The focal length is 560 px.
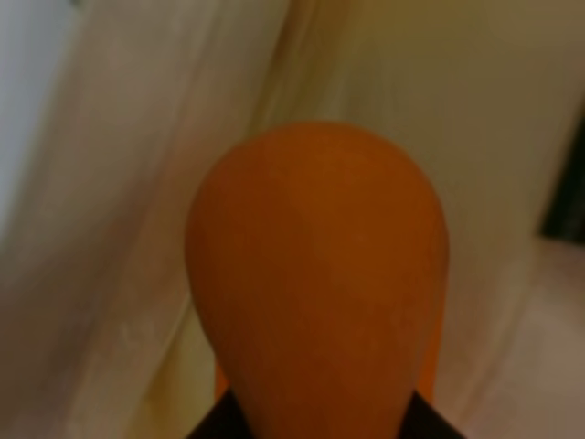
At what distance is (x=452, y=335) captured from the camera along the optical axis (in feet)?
0.808

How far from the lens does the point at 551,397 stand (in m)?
0.227

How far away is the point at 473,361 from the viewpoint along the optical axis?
0.242 meters

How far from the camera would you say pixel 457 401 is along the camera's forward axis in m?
0.243

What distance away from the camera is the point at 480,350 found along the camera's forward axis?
0.241 meters

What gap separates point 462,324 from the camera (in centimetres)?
24.4

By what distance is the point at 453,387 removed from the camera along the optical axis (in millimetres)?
244
